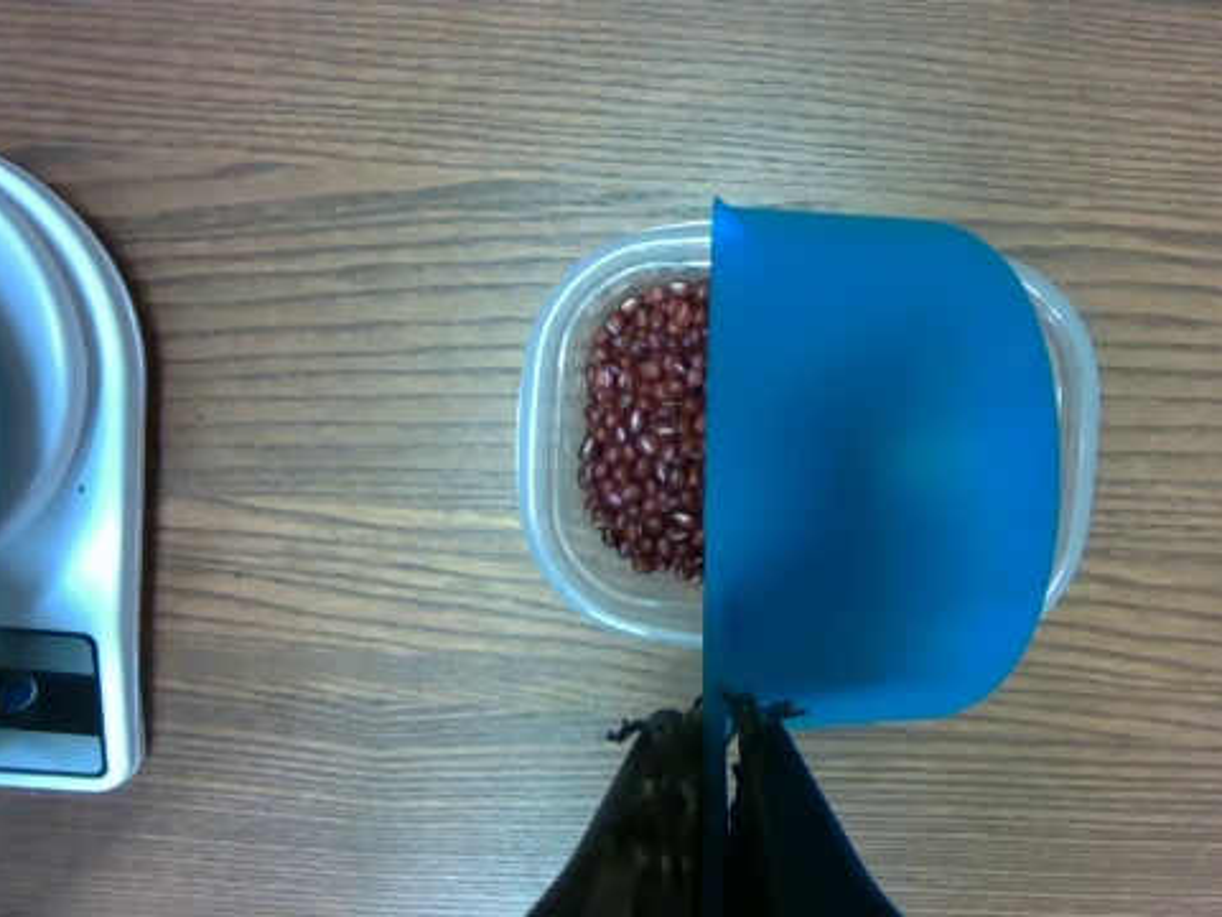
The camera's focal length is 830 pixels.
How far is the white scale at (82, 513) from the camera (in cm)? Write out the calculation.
Real size: about 21.0 cm
Opposite edges: (38, 182), (38, 788)
Apparent size = 788 - 182 = 606 px
Depth = focal length * real size / apparent size = 830 * 21.0 / 606 = 28.8 cm
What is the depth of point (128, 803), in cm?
30.8
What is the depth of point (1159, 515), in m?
0.31
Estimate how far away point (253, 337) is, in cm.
29.4
